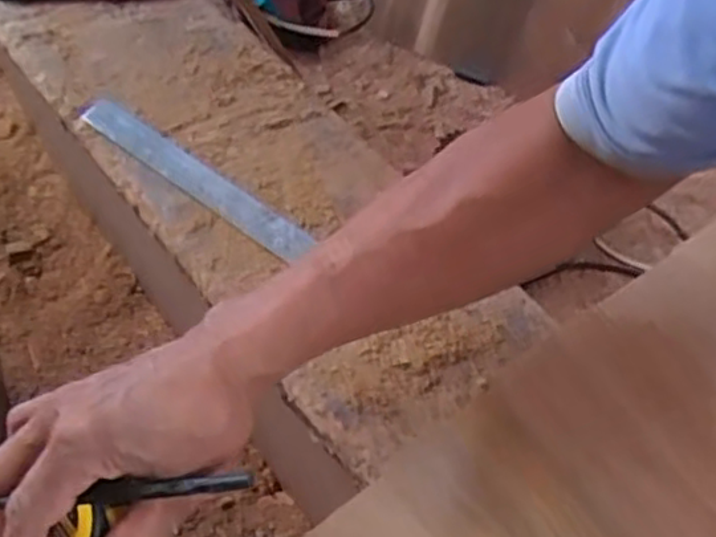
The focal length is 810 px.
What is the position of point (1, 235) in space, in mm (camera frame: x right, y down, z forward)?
(-553, -51, 1234)

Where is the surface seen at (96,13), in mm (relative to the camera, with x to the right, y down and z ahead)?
(-235, -227, 733)

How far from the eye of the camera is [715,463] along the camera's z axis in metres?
0.46

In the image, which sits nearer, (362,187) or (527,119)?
(527,119)

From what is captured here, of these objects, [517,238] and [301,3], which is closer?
[517,238]

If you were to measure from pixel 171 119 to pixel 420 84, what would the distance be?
97.8 cm

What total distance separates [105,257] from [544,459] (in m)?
0.87

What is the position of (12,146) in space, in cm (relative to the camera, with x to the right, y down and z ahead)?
(-57.6, -20.2, 133.6)

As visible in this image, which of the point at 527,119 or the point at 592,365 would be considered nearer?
the point at 527,119

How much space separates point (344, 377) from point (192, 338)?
14.7 centimetres

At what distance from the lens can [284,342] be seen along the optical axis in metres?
0.39

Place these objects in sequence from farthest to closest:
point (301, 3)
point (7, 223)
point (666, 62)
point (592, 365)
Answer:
point (301, 3)
point (7, 223)
point (592, 365)
point (666, 62)

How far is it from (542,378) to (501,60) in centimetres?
113.7

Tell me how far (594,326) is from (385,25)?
1.21 metres

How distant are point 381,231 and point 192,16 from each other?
0.41 metres

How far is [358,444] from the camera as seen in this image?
0.51 m

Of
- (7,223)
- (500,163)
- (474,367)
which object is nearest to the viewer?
(500,163)

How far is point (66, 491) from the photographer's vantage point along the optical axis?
36.1 centimetres

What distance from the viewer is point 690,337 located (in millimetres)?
511

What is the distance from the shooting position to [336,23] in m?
1.58

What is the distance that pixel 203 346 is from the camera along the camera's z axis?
39.9cm

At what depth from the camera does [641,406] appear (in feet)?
1.55

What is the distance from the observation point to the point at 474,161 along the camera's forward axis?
0.42 metres
